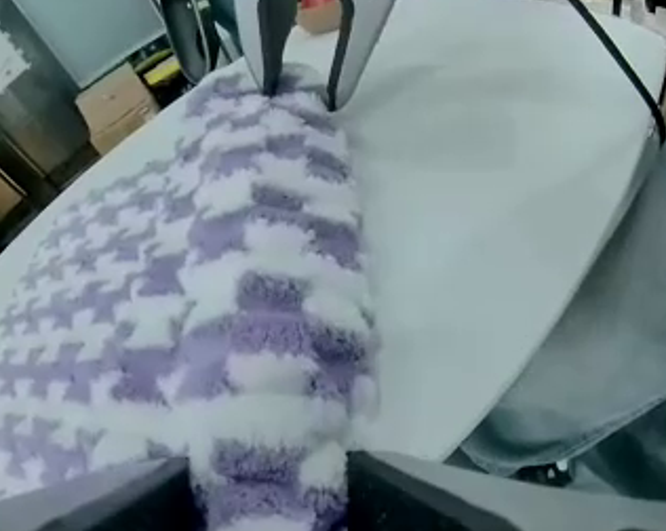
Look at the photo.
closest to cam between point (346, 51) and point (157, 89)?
Point (346, 51).
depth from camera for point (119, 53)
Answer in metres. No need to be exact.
About 2.1 m.
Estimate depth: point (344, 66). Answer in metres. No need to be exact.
About 0.2 m.
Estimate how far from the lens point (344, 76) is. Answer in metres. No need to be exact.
About 0.2 m.
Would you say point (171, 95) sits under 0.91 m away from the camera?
No.
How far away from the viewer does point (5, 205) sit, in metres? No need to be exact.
About 2.0 m.
